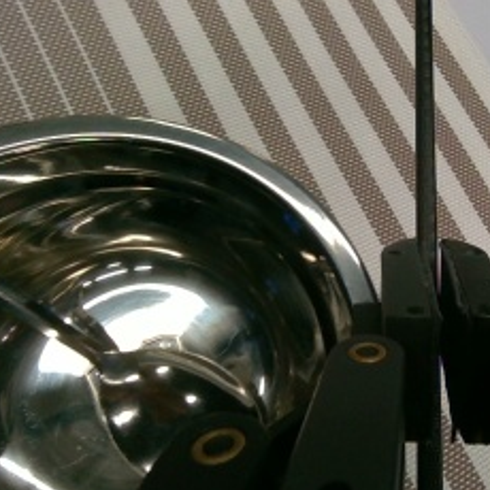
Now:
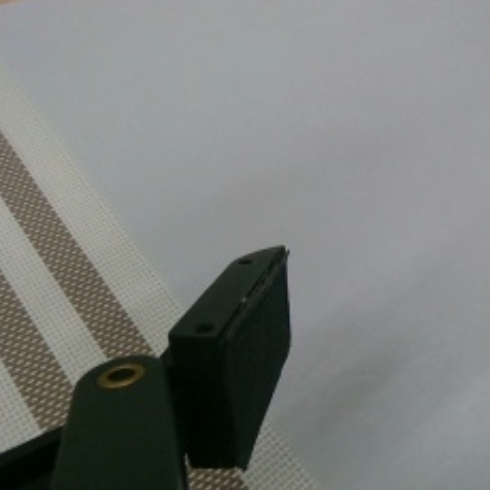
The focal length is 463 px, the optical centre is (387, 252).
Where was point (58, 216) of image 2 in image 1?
[443, 41]
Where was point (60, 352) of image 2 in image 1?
[461, 137]
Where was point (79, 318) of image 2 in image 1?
[468, 118]
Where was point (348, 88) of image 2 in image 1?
out of view
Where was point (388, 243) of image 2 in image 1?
out of view
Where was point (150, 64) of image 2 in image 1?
out of view
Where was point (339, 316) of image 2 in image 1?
out of view
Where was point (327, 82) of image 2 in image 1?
out of view
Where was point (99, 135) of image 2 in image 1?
out of view
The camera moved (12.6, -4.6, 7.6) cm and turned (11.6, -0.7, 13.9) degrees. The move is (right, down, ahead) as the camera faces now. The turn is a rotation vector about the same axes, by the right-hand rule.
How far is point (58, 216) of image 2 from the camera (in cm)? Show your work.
Match in image 1: (443, 41)
Lens distortion: small
With the camera's turn undone = (443, 41) rotated by (-11.6, 0.7, -13.9) degrees = (407, 138)
Shift in x = 407 - 58 = 349 px
Pixels from centre = 407 - 387 = 20 px
Depth = (focal length * move right - pixels from centre * move ahead) / shift = (463 * 12.6 - 20 * 7.6) / 349 = (5833.8 - 152) / 349 = 5681.8 / 349 = 16.3 cm
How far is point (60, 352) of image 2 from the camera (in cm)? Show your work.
Match in image 1: (461, 137)
Lens distortion: small
With the camera's turn undone = (461, 137) rotated by (-11.6, 0.7, -13.9) degrees = (447, 218)
Shift in x = 447 - 60 = 387 px
Pixels from centre = 447 - 387 = 60 px
Depth = (focal length * move right - pixels from centre * move ahead) / shift = (463 * 12.6 - 60 * 7.6) / 387 = (5833.8 - 456) / 387 = 5377.8 / 387 = 13.9 cm
